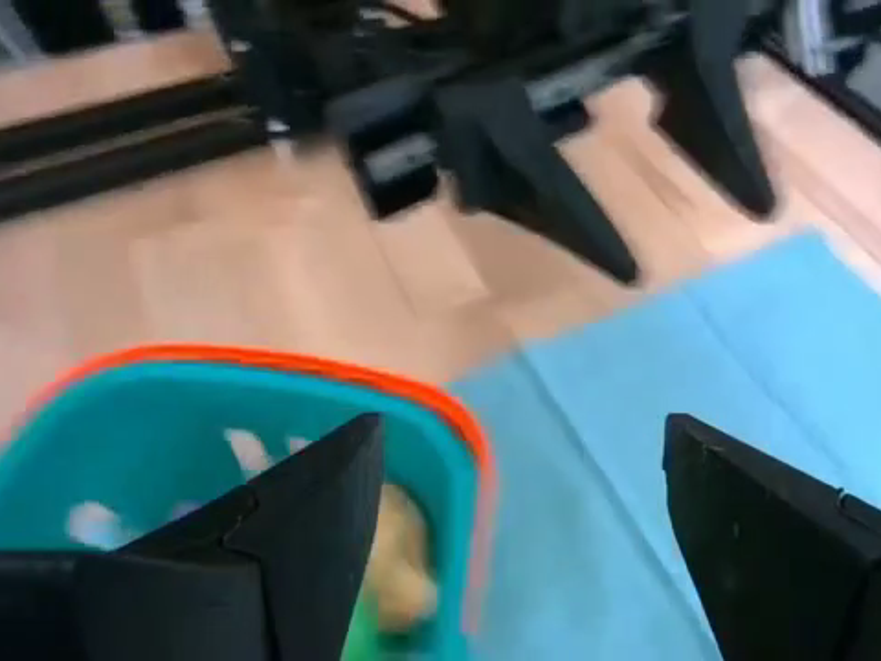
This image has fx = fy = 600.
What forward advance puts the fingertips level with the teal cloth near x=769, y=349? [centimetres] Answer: about 21.7cm
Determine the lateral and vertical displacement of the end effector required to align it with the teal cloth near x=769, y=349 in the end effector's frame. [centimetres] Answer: 15.8cm to the right, then 6.6cm down
